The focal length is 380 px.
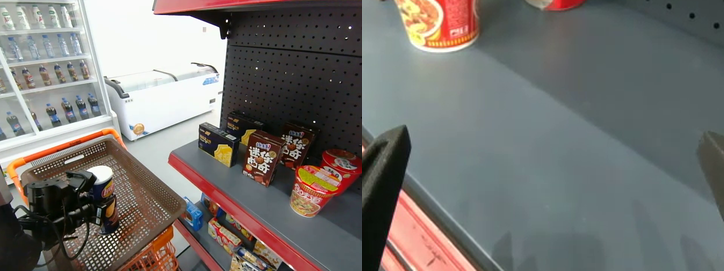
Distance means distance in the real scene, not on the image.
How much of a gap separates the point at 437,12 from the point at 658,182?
229 mm

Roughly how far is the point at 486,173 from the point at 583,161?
0.065 m

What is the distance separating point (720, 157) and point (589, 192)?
0.460 feet

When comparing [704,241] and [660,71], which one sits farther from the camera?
[660,71]

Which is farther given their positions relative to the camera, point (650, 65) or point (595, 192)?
point (650, 65)

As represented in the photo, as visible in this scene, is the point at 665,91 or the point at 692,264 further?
the point at 665,91

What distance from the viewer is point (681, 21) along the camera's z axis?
0.391 m

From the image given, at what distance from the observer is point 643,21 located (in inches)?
15.45

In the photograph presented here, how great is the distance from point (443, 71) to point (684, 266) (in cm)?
24.0

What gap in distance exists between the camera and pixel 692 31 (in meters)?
0.388

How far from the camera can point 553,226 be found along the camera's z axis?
0.227 meters

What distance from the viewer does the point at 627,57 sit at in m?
0.345

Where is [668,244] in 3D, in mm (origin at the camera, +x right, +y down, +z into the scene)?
(73, 64, 220)

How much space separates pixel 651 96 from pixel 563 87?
0.230 ft

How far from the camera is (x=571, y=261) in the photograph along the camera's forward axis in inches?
8.39

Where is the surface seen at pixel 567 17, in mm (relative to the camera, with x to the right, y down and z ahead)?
(26, -123, 399)

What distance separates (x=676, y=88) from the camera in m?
0.315

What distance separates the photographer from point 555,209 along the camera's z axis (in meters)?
0.235

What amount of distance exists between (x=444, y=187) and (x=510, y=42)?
0.564ft

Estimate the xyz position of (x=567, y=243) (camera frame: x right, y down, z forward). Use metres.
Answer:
(0.014, 0.064, 0.220)

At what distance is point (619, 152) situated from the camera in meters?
0.264
